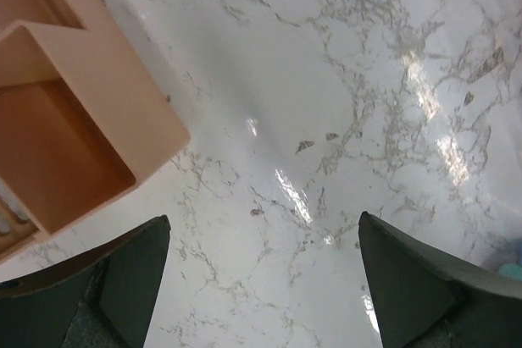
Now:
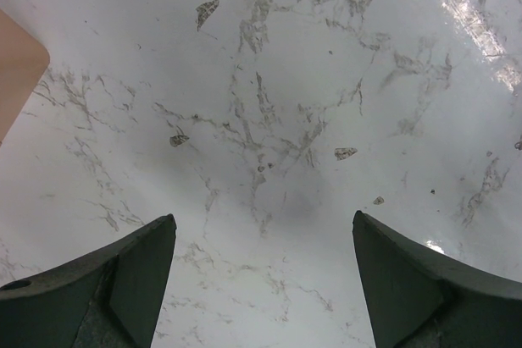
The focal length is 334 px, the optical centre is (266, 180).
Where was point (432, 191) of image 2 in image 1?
hidden
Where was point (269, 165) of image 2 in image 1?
[311, 241]
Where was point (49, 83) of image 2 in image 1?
[181, 155]
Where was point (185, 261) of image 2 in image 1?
[227, 292]
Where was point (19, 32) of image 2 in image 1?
[179, 124]
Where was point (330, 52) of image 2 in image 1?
[370, 186]
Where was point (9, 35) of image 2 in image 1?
[177, 127]
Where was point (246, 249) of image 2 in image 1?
[275, 292]
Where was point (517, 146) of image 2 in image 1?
hidden
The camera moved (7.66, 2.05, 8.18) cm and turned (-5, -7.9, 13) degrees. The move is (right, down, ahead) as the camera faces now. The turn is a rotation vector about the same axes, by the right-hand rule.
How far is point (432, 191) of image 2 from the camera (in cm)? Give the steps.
Same point in image 1: hidden, so can't triangulate
Depth ≈ 17.2 cm
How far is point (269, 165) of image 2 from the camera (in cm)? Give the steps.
Same point in image 1: (311, 241)
Lens distortion: small
With the camera's turn undone = (311, 241) rotated by (5, 7.9, -13) degrees = (368, 196)
Shift in x = 368 - 269 = 99 px
Pixels from centre = 368 - 266 = 102 px
Depth = (focal length · move right - pixels from centre · move ahead) / shift = (334 · 7.66 - 102 · 8.18) / 99 = (2558.44 - 834.36) / 99 = 1724.08 / 99 = 17.4 cm
